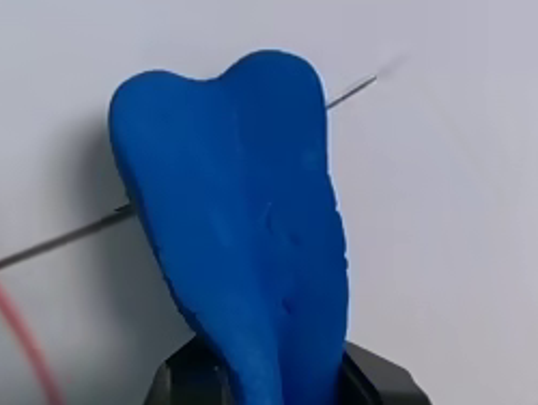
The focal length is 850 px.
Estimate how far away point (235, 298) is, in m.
0.119
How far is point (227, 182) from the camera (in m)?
0.123
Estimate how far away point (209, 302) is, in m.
0.118
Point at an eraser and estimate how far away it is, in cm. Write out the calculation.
Pixel: (242, 259)
Edge pixels: (180, 311), (348, 265)
Span in the image = sqrt((348 - 180)^2 + (311 - 265)^2) = 174 px
Physical span ≈ 2.5 cm
Depth = focal length * physical span / span in the image = 850 * 2.5 / 174 = 12.2 cm
